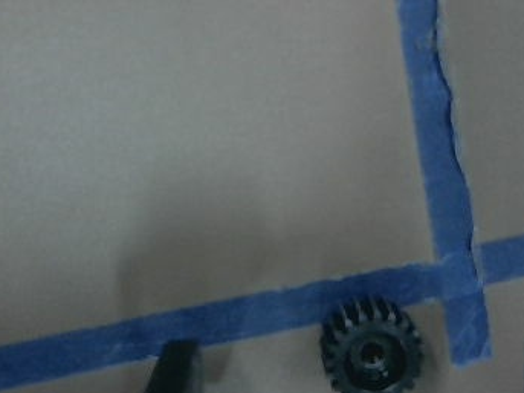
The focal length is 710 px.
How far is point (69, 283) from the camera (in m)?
0.154
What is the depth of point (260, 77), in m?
0.152
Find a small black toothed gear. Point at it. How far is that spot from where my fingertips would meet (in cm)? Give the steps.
Where the fingertips would meet: pixel (361, 367), depth ≈ 16.0 cm
Small black toothed gear: pixel (371, 340), depth ≈ 15.6 cm
Ahead = object depth − fingertip depth = 15.6 − 16.0 = -0.4 cm
Right of the fingertips ≈ 0.2 cm
Down from the fingertips ≈ -0.8 cm
Total distance = √(ahead² + right² + down²) = √((-0.4)² + 0.2² + (-0.8)²) = 0.9 cm
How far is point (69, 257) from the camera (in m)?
0.153
